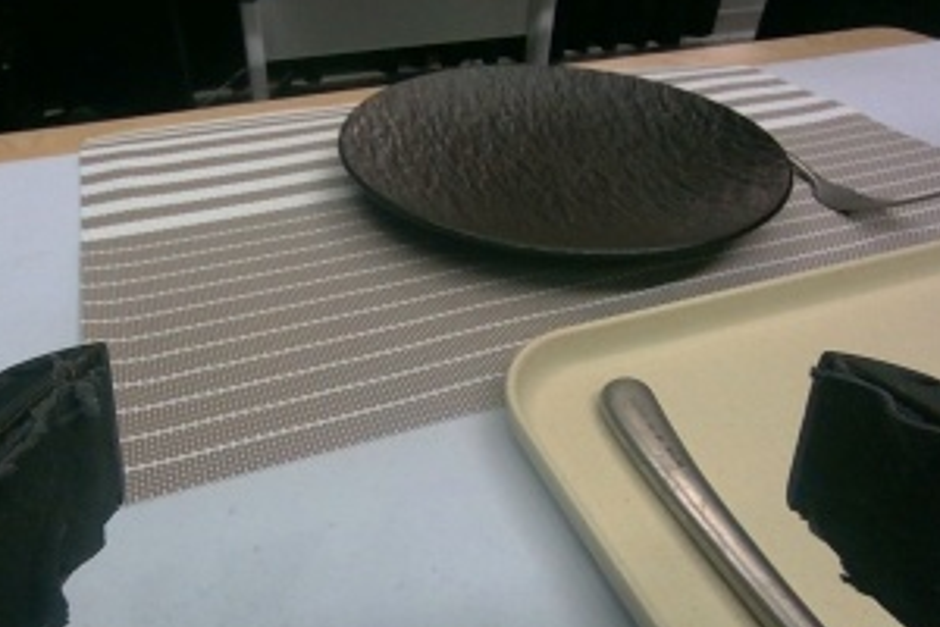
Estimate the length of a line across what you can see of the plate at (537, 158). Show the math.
Physical size ≈ 20.2 cm
Opposite edges: (339, 147), (789, 174)
Apparent size = √((789 - 339)² + (174 - 147)²) = 451 px
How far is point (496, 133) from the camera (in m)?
0.363
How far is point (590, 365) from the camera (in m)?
0.231
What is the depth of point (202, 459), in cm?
20.3
